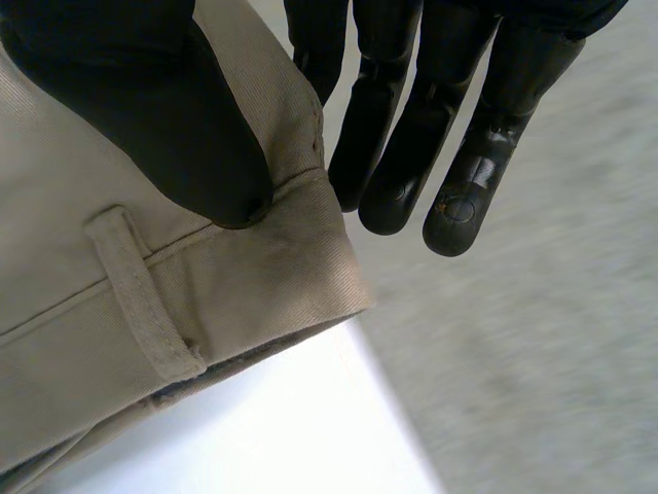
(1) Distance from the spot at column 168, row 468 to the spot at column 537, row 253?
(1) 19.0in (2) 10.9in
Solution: (1)
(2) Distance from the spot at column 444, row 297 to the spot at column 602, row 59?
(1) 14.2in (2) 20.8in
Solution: (1)
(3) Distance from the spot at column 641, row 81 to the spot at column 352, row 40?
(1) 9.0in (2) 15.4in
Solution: (2)
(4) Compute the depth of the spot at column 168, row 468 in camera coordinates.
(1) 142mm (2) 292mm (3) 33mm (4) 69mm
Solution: (2)
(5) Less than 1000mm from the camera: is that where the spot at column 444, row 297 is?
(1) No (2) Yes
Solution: (2)
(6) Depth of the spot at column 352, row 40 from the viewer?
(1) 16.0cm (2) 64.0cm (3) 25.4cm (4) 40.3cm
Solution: (2)
